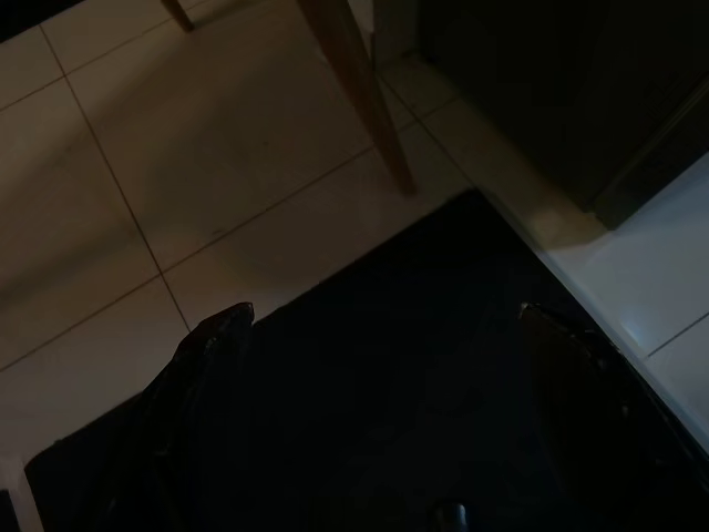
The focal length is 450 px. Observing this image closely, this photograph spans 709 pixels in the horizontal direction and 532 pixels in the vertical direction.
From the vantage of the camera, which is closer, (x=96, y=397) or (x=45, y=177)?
(x=96, y=397)

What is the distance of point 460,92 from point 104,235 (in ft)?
2.270

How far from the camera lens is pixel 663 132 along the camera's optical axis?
473 mm

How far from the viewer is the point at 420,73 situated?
0.832 meters

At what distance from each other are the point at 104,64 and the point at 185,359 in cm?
101.5

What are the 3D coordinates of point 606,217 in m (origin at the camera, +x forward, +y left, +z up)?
(0.647, -0.368, 0.072)

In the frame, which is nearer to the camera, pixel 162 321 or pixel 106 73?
pixel 162 321

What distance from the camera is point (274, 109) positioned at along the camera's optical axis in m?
0.825

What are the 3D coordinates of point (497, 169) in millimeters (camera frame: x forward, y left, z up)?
(741, -238, 163)

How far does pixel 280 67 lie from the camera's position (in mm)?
846

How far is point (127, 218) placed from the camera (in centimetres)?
79.5

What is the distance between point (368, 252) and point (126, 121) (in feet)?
1.775

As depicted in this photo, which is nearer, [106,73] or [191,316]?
[191,316]

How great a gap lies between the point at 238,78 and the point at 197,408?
88.3 centimetres

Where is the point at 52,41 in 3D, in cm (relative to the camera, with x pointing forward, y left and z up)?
(90.6, 62.0, 46.2)

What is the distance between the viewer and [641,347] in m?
0.610

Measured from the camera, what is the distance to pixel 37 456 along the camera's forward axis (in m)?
0.651

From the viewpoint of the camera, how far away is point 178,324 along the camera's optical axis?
71.4 centimetres

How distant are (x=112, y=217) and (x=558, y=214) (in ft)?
2.504

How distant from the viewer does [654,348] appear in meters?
0.607

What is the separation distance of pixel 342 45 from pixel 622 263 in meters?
0.507
